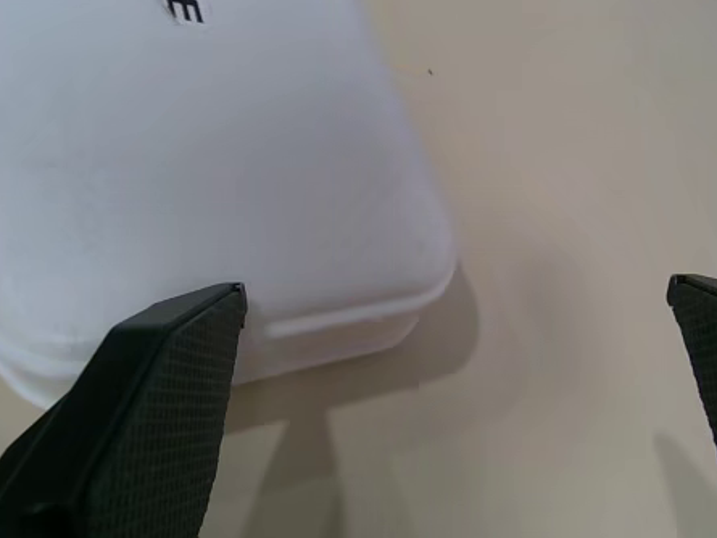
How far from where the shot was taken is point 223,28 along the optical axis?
12.6 cm

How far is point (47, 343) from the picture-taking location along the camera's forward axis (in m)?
0.09

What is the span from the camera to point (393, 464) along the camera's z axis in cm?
12.9

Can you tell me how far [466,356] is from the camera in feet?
0.47

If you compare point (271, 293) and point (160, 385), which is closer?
point (160, 385)

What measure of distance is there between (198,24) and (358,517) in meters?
0.10

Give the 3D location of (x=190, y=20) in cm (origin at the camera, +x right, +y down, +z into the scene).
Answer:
(-3.3, -4.9, 12.5)

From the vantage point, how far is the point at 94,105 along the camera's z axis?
0.11m

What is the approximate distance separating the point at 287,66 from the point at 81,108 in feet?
0.13

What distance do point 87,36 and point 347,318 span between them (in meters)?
0.07

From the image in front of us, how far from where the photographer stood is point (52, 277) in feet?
0.31

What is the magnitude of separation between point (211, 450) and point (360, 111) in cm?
7.0

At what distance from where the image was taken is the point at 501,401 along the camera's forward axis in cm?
14.0

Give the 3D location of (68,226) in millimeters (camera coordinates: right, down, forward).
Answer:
(-44, -7, 100)

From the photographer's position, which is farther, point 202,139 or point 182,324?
point 202,139

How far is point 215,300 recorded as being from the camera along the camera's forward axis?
0.09m

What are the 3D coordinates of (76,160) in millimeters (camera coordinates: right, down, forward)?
(-45, -18, 105)

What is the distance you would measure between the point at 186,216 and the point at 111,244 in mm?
12

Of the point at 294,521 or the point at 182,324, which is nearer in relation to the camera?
the point at 182,324

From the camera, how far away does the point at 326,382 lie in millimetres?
134
